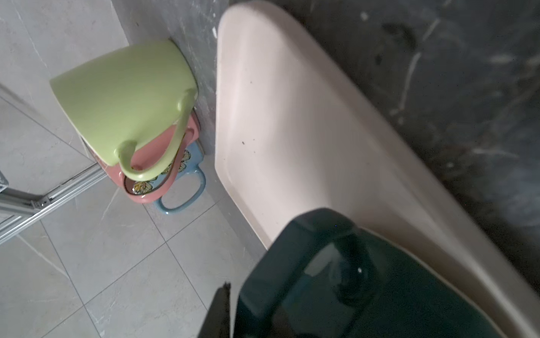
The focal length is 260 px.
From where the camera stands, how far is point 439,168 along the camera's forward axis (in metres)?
0.08

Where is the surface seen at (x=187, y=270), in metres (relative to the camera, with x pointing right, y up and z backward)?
(-0.244, -0.273, -0.743)

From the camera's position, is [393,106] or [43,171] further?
[43,171]

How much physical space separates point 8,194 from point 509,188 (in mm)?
865

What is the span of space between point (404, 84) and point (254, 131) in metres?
0.12

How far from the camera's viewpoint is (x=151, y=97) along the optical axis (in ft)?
0.68

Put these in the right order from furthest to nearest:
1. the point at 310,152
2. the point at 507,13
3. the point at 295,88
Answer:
1. the point at 310,152
2. the point at 295,88
3. the point at 507,13

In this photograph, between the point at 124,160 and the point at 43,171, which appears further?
the point at 43,171

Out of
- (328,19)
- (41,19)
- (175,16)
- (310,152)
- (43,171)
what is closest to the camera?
(328,19)

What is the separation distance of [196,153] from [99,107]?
0.658ft

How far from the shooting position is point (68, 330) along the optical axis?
0.65 meters

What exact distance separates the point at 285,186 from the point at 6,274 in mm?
882

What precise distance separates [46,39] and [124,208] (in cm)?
49.3

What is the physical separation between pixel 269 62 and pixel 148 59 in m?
0.14

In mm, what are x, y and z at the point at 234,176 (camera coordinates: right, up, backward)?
(-45, -8, -314)

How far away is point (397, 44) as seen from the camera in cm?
7.0

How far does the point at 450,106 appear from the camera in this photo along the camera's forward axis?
0.07 m

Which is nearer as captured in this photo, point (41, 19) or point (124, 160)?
point (124, 160)

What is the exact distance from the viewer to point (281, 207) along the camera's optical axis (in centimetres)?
23.4

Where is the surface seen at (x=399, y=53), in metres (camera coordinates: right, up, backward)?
(0.035, 0.030, -0.072)

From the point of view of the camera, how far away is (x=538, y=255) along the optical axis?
2.98 inches

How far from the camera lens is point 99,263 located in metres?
0.70

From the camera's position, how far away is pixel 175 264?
2.430 feet
